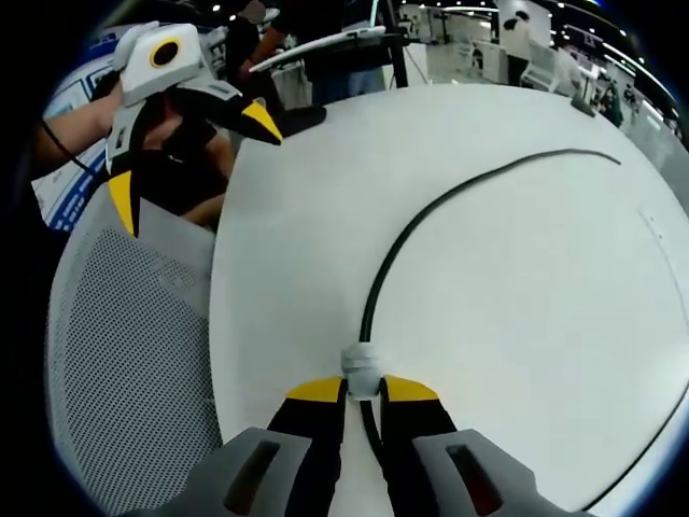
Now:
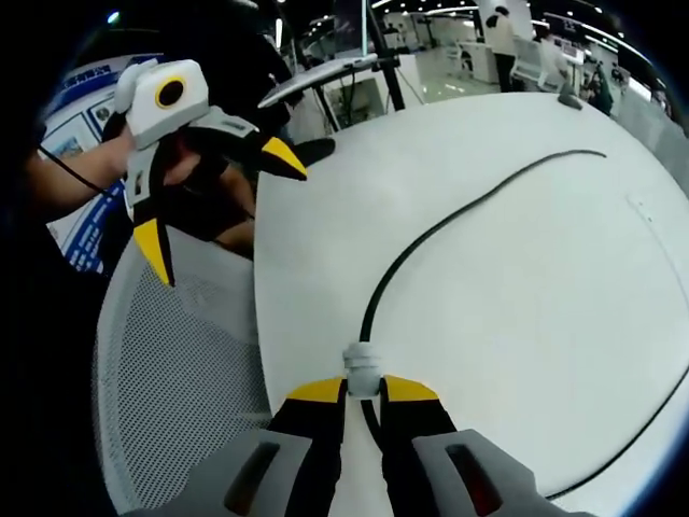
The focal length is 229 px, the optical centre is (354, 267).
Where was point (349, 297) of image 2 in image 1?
[320, 283]
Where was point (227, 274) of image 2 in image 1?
[190, 245]
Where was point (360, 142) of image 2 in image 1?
[355, 114]
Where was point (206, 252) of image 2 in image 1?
[171, 221]
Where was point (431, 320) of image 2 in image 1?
[419, 321]
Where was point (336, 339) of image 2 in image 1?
[299, 334]
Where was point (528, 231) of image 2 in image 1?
[539, 225]
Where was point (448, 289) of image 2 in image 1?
[444, 283]
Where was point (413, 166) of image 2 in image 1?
[412, 140]
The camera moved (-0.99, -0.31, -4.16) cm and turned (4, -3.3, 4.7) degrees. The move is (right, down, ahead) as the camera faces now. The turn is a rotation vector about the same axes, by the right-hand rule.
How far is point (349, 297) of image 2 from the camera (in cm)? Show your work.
Same point in image 1: (320, 283)
Lens distortion: small
Corrected for the turn = (320, 283) rotated by (-4, 3.3, -4.7) degrees = (335, 301)
Disparity in x = 335 - 349 = -14 px
Pixels from centre = 335 - 354 = -19 px
Depth = (focal length · move right - pixels from centre · move ahead) / disparity = (229 · (-0.99) - (-19) · (-4.16)) / (-14) = (-226.71 - 79.04) / (-14) = -305.75 / (-14) = 21.8 cm
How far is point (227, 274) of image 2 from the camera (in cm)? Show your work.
Same point in image 1: (190, 245)
Lens distortion: too large to triangulate
Estimated depth ≈ 25.8 cm
